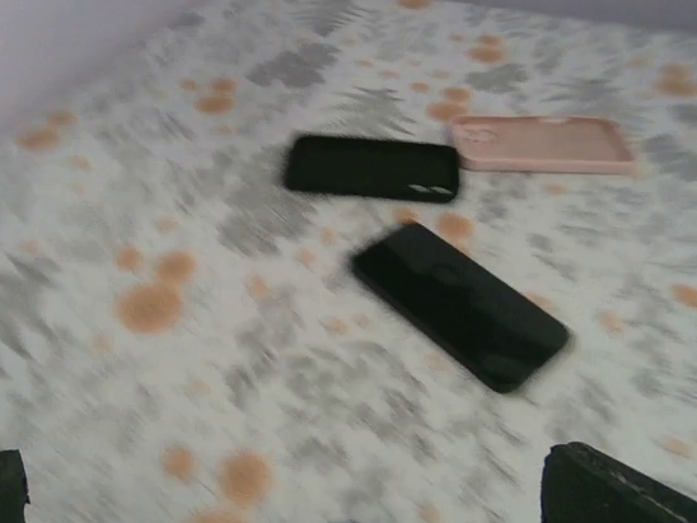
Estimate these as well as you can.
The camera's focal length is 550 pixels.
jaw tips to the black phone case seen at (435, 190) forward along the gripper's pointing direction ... 37.7 cm
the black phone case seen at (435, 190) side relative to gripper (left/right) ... Right
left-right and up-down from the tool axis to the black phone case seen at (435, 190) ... Right 13.1 cm and down 5.5 cm
